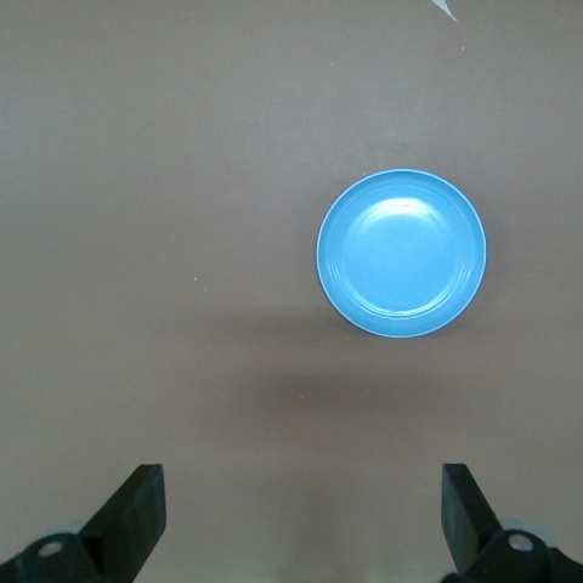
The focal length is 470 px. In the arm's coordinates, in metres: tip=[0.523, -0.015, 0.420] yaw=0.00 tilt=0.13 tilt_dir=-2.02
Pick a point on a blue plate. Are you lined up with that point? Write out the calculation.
Blue plate: pixel (401, 253)
Spot straight below the gripper: (345, 276)
Error right in the image ≈ 0.067 m
Error up in the image ≈ 0.027 m
Image right, in the arm's axes = (cos(yaw), sin(yaw)) = (cos(0.00), sin(0.00)) = (1.000, 0.000)
Image up, in the arm's axes = (-sin(yaw), cos(yaw)) = (0.000, 1.000)
Move = error right × image right + error up × image up = 0.067 × (1.000, 0.000) + 0.027 × (0.000, 1.000) = (0.067, 0.027) m
Goal = tip + move = (0.523, -0.015) + (0.067, 0.027) = (0.590, 0.012) m
Distance to move = √(0.067² + 0.027²) = 0.072 m
Lined up (within 0.02 m)? 0.072 ≥ 0.02, so no
